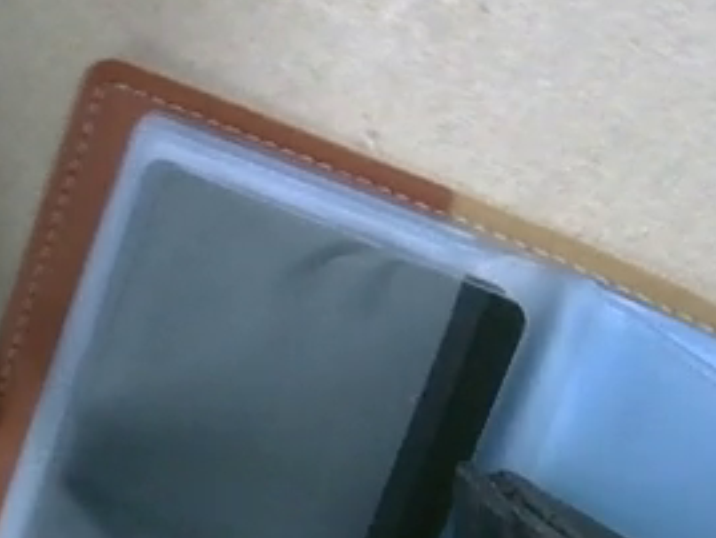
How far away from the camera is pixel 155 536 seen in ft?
0.554

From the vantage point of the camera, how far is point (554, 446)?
156 mm

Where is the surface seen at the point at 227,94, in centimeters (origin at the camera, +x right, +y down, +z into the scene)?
(-2.0, -2.7, 17.5)

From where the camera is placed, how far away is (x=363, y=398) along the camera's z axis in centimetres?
16.1

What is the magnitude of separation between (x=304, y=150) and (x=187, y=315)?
0.030 m

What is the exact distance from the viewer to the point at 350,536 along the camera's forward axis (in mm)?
163

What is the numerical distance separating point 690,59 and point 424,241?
0.140 feet

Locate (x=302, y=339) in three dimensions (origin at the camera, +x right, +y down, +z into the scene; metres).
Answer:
(-0.008, 0.010, 0.162)

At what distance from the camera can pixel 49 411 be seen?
17.4 cm

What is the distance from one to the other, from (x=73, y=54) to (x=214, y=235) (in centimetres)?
4.2

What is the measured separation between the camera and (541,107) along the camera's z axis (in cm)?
16.4

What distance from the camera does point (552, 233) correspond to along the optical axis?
0.543 feet

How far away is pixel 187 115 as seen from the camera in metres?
0.176

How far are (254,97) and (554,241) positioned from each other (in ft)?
0.160

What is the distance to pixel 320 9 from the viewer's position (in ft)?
0.559

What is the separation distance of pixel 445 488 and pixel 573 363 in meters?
0.024

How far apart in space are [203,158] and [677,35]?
0.220 ft

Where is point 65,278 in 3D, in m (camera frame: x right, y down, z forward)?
(-0.047, 0.001, 0.182)
